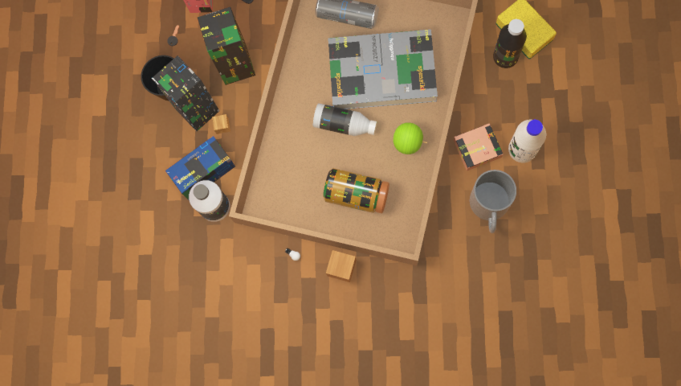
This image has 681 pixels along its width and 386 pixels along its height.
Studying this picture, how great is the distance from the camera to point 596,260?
185.5 cm

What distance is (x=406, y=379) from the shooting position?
182.4cm

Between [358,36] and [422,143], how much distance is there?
0.916 ft

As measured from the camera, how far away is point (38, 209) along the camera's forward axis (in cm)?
194.3

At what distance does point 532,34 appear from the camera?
1.928m

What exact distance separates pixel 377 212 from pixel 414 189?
0.095 m

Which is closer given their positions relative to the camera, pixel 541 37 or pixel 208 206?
pixel 208 206

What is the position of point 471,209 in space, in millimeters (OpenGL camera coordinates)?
(279, -35, -1892)

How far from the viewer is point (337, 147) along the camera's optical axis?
1.935 metres

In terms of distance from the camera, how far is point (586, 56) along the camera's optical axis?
195.3 cm

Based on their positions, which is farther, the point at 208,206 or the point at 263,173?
the point at 263,173

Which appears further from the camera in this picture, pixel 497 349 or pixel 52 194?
pixel 52 194

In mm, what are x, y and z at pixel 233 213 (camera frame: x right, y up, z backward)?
(-222, -42, -1841)

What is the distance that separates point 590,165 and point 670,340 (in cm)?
39.5

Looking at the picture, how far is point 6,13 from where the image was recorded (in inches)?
80.68

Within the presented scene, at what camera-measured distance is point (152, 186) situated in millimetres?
1941

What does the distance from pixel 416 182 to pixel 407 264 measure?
17.8 cm
